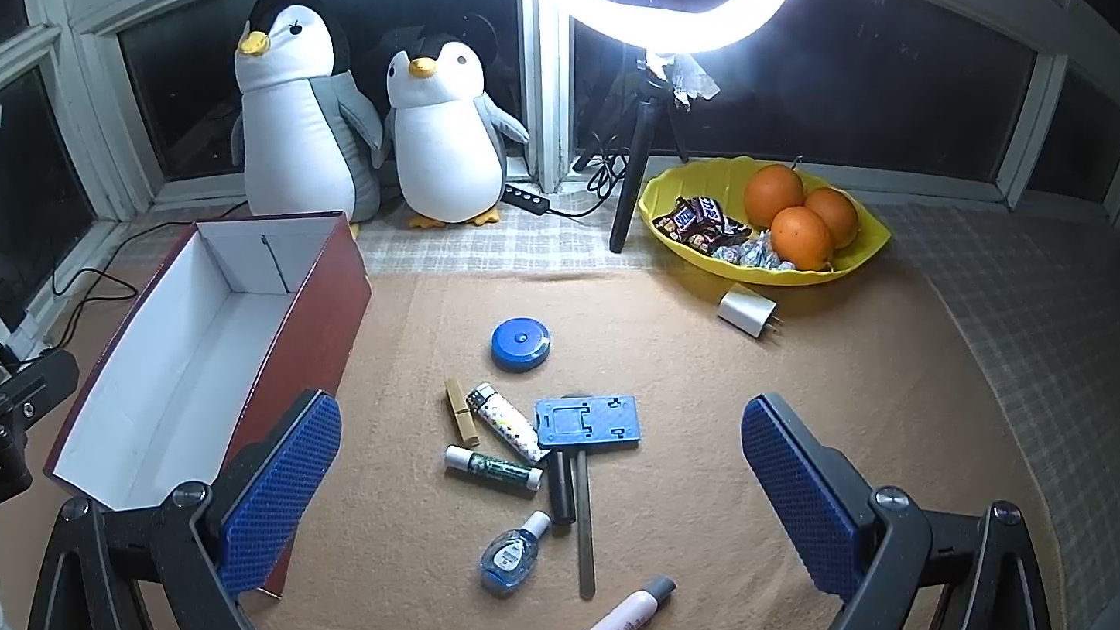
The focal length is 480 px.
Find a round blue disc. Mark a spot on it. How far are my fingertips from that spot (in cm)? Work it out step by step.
Where the fingertips would meet: pixel (543, 386), depth ≈ 12.9 cm
Round blue disc: pixel (522, 341), depth ≈ 40.2 cm
Forward = object depth − fingertip depth = 40.2 − 12.9 = 27.3 cm
Right of the fingertips ≈ -1.6 cm
Down from the fingertips ≈ 3.7 cm
Total distance = √(forward² + right² + down²) = √(27.3² + (-1.6)² + 3.7²) = 27.6 cm
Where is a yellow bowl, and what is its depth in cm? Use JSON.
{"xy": [707, 177], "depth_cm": 55.4}
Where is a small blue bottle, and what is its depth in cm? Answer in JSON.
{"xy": [508, 558], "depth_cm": 25.5}
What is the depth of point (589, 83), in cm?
54.4
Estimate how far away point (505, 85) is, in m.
0.567
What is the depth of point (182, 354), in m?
0.375
